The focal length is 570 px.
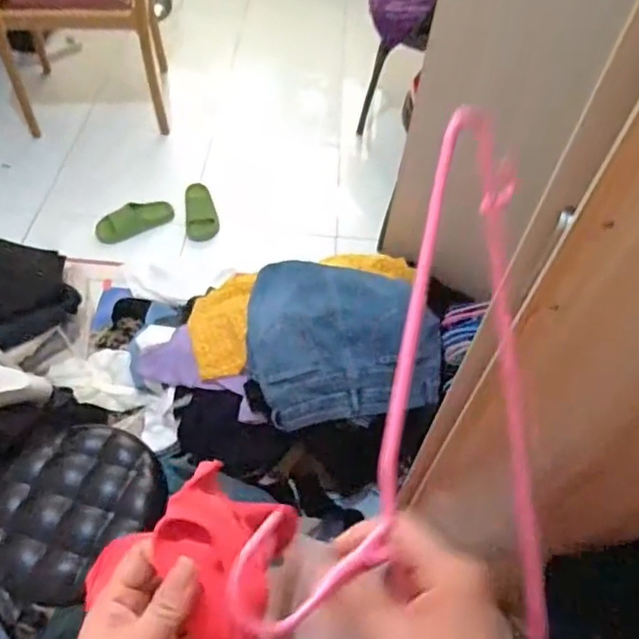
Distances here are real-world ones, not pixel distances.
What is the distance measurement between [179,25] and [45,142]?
945 mm

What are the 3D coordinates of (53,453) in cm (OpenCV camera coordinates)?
(-49.2, 24.8, 105.6)

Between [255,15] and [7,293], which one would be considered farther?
[255,15]

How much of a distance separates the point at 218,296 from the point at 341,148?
1050 mm

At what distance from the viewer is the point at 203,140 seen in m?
2.062

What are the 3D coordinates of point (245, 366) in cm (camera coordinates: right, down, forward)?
(-15.5, 9.9, 119.8)

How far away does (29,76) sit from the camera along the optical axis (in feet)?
7.089

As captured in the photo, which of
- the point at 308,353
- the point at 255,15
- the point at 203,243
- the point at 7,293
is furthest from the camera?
the point at 255,15

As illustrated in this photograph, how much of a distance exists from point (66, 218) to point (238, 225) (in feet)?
1.788

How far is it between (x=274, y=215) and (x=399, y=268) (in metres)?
0.727

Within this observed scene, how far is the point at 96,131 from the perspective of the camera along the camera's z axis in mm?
2051

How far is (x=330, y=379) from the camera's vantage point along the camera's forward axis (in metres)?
1.153

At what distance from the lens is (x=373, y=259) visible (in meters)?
1.296

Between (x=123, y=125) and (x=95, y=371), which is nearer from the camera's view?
(x=95, y=371)

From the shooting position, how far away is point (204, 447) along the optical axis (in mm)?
1268

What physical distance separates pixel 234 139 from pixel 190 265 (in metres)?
0.603

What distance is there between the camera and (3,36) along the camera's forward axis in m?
1.728

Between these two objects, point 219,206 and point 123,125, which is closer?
point 219,206

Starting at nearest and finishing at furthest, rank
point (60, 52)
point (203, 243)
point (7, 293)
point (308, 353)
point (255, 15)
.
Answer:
1. point (308, 353)
2. point (7, 293)
3. point (203, 243)
4. point (60, 52)
5. point (255, 15)

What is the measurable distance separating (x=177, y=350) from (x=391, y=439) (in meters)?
1.079

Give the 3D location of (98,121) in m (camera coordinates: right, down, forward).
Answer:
(-0.820, -0.736, 2.117)

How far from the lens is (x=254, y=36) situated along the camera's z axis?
2.554 meters

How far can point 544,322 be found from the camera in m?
0.496
